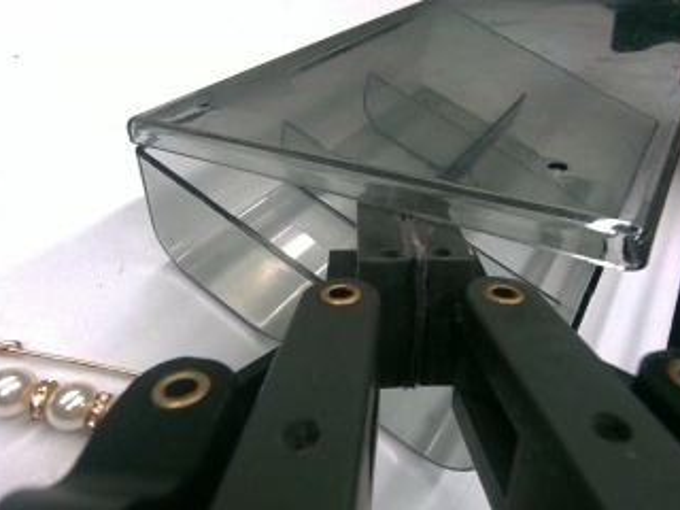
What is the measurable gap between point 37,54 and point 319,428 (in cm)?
23.8

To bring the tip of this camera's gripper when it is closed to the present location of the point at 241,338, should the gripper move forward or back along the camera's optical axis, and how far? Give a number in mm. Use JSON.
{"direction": "forward", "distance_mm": 40}

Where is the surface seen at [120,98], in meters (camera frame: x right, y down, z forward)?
(-0.095, -0.068, 0.207)

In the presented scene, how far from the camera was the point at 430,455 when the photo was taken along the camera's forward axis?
13.4 cm

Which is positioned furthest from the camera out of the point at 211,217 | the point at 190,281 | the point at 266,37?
the point at 266,37

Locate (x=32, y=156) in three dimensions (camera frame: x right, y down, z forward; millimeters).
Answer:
(-113, -37, 178)

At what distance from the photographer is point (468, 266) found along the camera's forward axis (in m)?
0.08

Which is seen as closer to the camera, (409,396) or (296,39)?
(409,396)

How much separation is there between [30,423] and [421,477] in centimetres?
10.4

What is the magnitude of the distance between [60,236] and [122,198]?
25 millimetres

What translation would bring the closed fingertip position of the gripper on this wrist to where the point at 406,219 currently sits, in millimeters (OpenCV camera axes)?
(2, -3, -10)

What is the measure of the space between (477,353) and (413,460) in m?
0.08

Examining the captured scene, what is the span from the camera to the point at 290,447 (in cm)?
5.0

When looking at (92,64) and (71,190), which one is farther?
(92,64)

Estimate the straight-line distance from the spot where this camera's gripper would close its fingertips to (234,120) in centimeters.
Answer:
6.1

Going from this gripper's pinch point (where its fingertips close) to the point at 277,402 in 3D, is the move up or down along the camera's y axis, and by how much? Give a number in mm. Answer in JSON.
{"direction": "down", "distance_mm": 22}

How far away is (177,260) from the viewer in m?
0.16

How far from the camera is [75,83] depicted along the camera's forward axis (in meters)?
0.21

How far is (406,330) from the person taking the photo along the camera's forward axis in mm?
83

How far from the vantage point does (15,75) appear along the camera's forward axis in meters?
0.20

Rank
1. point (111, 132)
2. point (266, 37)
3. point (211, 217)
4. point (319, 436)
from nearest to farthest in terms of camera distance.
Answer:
point (319, 436), point (211, 217), point (111, 132), point (266, 37)

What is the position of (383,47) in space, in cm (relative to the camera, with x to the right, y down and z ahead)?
(1.8, -8.3, 18.5)

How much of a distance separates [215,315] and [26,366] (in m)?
0.05

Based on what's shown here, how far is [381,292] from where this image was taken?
8.3 cm

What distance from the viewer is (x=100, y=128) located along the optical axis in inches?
7.63

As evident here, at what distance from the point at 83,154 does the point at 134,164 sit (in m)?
0.02

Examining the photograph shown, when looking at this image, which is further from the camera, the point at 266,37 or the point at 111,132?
the point at 266,37
